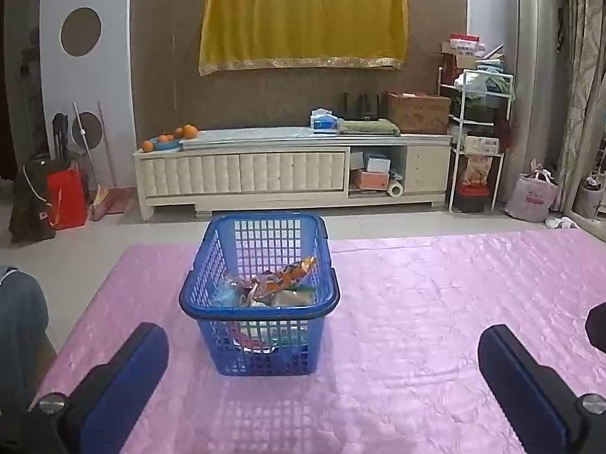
With the gripper camera view in mind, would the blue plastic basket at pixel (219,329) be wider than 8 cm?
Yes

answer left or right: which way must the metal rack at pixel (479,139) move to be horizontally centred in the image?
Left

The metal rack at pixel (479,139) is fixed. To meet it, should the blue plastic basket at pixel (219,329) go farther from the camera or closer to the camera? Reply with one of those two words.
Farther

Is the white TV cabinet at pixel (290,170) positioned on the right or on the left of the metal rack at pixel (479,139), as seen in the image?
Left

